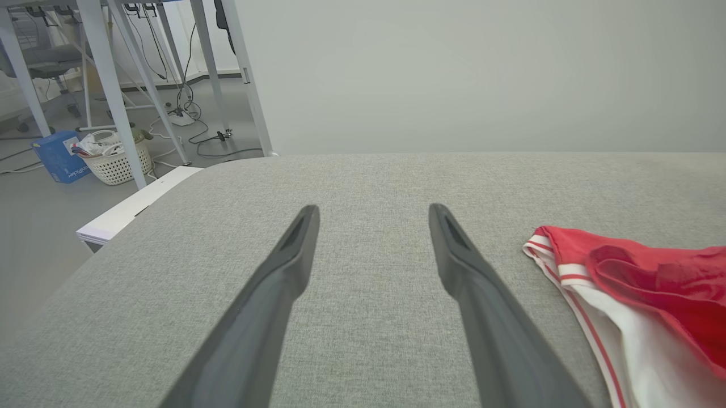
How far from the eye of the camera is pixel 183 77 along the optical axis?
2.077 metres

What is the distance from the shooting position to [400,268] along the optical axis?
240mm

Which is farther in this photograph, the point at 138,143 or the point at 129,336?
the point at 138,143

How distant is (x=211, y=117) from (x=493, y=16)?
185.2 centimetres

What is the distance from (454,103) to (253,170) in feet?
1.450

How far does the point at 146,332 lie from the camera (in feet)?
0.686

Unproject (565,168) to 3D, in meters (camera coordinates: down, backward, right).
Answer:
(-0.035, -0.371, 0.274)

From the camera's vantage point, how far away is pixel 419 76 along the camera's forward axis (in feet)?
1.918

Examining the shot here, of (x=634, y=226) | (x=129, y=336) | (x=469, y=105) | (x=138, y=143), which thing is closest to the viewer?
(x=129, y=336)

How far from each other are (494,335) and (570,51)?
66.3cm

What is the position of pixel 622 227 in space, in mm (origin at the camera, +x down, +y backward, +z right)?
(33, -261, 251)

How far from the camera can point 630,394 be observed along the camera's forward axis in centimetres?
15.2

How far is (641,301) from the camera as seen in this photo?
16.6 cm

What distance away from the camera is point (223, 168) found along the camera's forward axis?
45.3cm

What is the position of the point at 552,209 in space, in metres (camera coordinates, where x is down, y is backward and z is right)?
(0.016, -0.289, 0.199)

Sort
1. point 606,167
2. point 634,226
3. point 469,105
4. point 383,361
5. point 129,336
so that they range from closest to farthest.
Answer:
point 383,361 < point 129,336 < point 634,226 < point 606,167 < point 469,105

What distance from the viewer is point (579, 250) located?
8.35 inches

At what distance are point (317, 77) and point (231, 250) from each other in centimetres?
46.7

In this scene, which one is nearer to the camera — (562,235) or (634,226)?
(562,235)

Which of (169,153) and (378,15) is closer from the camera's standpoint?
(378,15)

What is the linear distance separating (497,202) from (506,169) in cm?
9.3

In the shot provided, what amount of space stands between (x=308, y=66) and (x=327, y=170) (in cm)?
32.9

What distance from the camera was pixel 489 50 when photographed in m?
0.538
